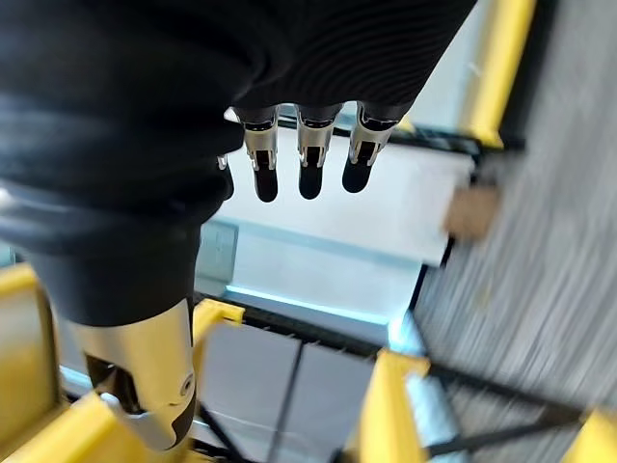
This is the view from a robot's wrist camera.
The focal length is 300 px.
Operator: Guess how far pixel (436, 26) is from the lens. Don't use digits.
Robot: Seven centimetres.
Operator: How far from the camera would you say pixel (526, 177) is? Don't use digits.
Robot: One hundred five centimetres.
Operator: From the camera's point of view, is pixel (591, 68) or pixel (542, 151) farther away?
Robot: Pixel (542, 151).
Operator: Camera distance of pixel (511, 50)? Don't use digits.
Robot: Ninety-five centimetres.
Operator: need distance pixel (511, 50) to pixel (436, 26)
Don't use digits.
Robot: One hundred twenty-four centimetres.
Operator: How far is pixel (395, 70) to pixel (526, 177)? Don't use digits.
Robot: One hundred twenty-seven centimetres.
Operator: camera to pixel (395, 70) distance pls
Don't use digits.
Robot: Eight centimetres.
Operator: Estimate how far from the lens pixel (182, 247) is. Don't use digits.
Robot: Six centimetres.
